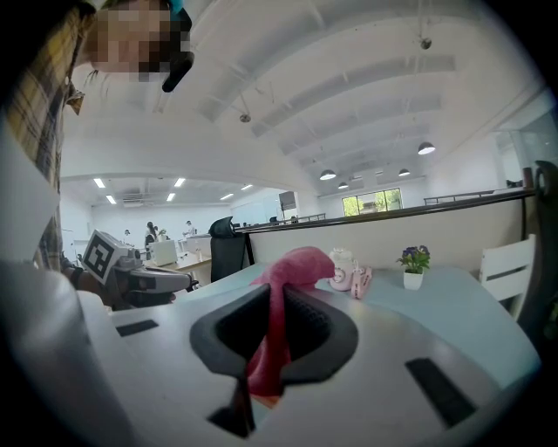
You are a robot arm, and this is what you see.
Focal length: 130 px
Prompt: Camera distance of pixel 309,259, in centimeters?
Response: About 11.0 cm.

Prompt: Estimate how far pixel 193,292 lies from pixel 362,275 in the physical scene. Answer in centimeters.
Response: About 82.8 cm.

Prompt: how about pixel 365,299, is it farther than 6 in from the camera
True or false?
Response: True.

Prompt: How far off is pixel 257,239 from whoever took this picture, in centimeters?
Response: About 98.7 cm.

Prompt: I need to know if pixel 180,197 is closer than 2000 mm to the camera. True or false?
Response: False.

